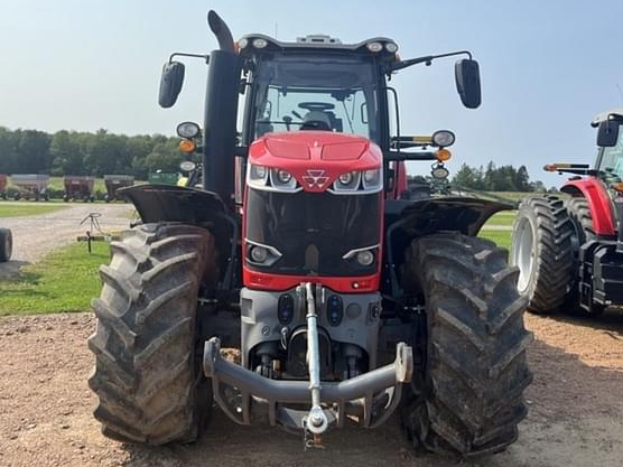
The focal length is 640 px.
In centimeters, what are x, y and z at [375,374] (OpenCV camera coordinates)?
(30, 66, 298)

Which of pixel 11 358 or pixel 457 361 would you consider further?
pixel 11 358

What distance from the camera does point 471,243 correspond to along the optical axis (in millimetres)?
3906

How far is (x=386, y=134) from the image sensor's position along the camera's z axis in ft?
16.6

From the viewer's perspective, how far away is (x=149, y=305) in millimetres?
3286

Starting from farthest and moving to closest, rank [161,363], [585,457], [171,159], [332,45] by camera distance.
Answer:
[171,159] > [332,45] > [585,457] > [161,363]

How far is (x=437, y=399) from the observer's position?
133 inches

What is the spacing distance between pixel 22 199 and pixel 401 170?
48.3 metres

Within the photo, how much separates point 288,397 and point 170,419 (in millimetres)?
778

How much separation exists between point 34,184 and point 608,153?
47.0m

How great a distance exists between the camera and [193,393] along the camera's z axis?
137 inches

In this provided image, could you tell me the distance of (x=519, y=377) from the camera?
341cm

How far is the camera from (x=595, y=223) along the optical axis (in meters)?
7.61

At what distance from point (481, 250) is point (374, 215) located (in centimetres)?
69

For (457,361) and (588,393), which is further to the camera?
(588,393)

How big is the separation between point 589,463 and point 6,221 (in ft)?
82.5

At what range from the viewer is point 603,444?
167 inches

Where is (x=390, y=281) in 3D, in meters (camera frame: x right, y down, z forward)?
(0.53, 0.32, 4.29)

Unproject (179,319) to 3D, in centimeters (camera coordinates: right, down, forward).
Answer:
(-69, 45, 334)

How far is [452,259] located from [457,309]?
32cm

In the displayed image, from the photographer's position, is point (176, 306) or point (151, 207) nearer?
point (176, 306)

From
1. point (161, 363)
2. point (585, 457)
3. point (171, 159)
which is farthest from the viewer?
point (171, 159)

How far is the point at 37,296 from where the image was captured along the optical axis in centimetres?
884
